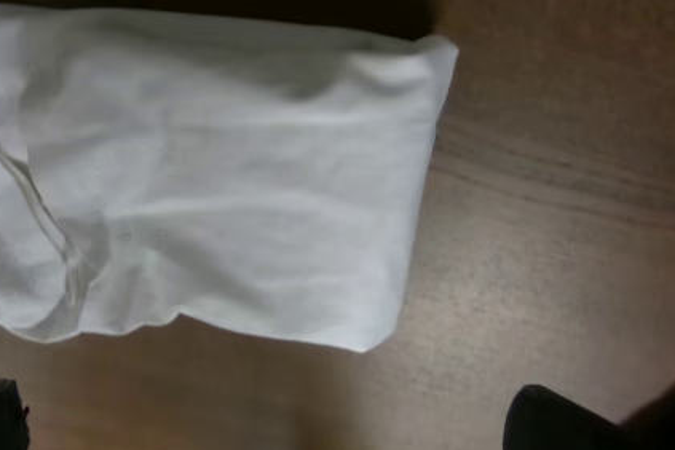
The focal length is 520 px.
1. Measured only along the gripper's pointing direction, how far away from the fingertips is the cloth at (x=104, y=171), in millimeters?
142
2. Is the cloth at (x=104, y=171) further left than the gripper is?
Yes.
